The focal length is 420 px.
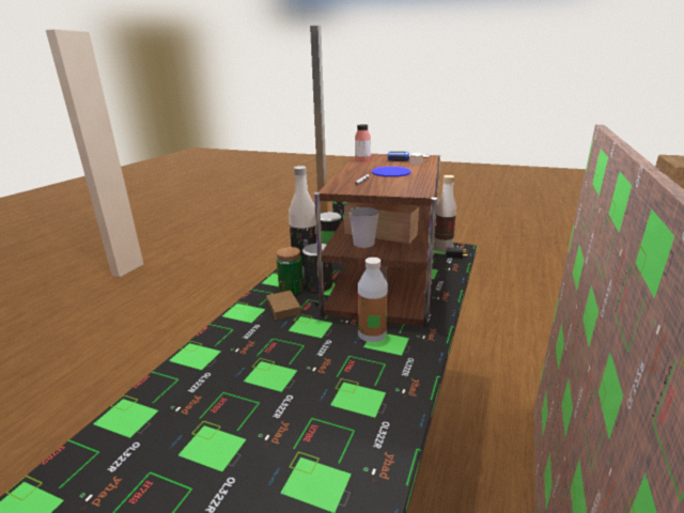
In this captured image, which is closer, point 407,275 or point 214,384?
point 214,384

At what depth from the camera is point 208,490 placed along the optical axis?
1.944 feet

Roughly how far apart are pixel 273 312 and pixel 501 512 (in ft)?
2.852

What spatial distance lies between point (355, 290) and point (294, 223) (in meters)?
0.236

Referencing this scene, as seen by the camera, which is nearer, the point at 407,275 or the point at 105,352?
the point at 407,275

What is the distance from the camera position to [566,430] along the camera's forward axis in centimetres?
94.5

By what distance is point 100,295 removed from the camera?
2.399m

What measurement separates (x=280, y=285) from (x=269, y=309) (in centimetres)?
7.5

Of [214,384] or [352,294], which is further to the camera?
[352,294]

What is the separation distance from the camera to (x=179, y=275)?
2615 mm

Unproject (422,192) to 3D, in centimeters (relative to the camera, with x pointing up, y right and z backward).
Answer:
(13.0, 16.5, -86.7)

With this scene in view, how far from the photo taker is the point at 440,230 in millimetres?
1298

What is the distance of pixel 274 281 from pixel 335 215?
30.4cm

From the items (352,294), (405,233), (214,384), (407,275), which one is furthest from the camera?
(407,275)

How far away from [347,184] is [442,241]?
48.6 cm

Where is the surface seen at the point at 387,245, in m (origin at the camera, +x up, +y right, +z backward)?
(0.026, 0.105, -0.980)

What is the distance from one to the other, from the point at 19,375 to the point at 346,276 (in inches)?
61.57

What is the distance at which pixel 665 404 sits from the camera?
46.8 centimetres

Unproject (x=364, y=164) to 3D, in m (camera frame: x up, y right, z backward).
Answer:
(0.246, 0.061, -1.132)

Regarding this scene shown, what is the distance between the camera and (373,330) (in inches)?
34.98

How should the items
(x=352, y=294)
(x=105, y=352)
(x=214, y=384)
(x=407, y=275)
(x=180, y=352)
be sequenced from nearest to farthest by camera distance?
1. (x=214, y=384)
2. (x=180, y=352)
3. (x=352, y=294)
4. (x=407, y=275)
5. (x=105, y=352)

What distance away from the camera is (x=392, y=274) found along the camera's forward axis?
1.155 m

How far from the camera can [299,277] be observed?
107.5 cm
